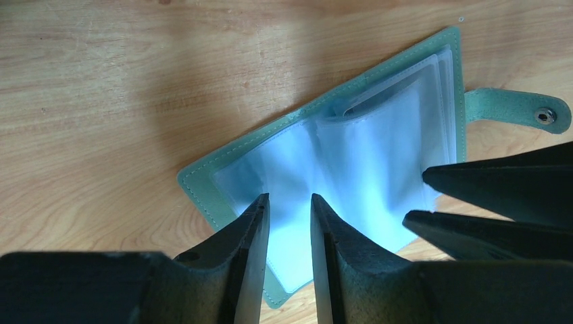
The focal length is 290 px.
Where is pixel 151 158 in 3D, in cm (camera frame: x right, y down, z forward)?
(-6.1, -0.3, 12.7)

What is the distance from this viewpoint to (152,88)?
115mm

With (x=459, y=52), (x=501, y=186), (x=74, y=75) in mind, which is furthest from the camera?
(x=459, y=52)

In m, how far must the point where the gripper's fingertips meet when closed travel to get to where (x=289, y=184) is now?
0.008

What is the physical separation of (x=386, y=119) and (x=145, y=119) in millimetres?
110

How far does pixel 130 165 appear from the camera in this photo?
0.125 m

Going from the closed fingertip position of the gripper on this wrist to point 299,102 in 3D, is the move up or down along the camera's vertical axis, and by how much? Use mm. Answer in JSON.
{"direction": "up", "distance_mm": 47}

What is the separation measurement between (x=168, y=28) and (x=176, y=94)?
25mm

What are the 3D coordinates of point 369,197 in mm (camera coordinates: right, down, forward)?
(43, 18, 162)

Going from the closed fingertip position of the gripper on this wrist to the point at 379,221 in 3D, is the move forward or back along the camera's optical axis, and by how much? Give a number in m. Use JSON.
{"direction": "forward", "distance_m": 0.023}

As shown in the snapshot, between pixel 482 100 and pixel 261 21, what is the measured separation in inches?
5.47

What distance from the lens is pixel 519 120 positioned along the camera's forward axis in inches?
6.34

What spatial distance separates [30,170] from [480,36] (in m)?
0.225

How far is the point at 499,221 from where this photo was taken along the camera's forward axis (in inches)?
4.33

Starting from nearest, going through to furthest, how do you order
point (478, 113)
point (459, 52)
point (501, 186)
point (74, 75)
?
point (74, 75), point (501, 186), point (459, 52), point (478, 113)

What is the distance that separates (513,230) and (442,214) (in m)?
0.028

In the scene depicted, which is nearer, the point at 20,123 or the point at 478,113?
the point at 20,123

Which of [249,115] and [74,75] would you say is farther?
[249,115]

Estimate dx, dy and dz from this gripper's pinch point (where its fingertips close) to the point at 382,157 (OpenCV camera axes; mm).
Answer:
(49, -21, 3)

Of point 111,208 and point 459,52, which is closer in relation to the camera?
point 111,208

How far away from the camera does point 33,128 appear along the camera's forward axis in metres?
0.107

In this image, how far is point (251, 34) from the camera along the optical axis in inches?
4.72

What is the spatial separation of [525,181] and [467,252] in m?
0.037

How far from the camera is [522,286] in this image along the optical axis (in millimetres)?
31

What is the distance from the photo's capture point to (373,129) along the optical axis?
14.4 cm

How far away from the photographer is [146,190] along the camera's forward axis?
0.132 meters

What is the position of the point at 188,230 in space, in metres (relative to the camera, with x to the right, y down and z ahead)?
(-0.053, 0.033, 0.148)
